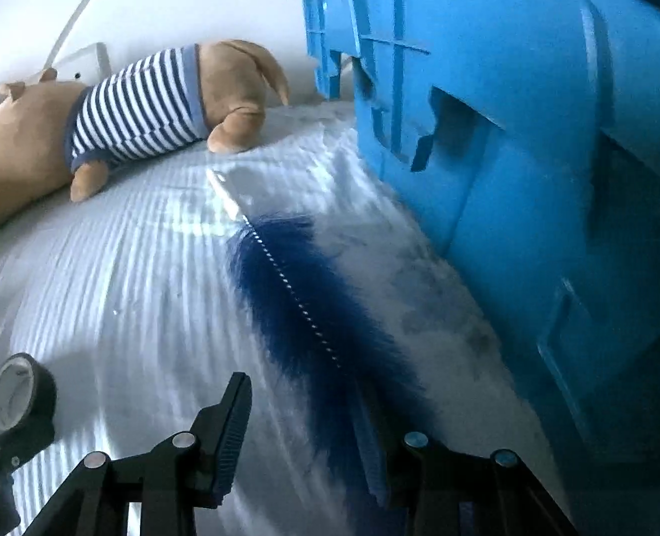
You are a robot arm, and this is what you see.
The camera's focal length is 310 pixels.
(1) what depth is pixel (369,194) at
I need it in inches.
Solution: 9.7 in
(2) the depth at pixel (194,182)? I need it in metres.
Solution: 0.255 m
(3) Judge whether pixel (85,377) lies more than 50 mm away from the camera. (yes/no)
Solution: Yes
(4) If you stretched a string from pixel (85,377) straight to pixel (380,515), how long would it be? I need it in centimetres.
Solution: 16.5 cm
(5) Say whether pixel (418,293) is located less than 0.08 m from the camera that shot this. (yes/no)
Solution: No
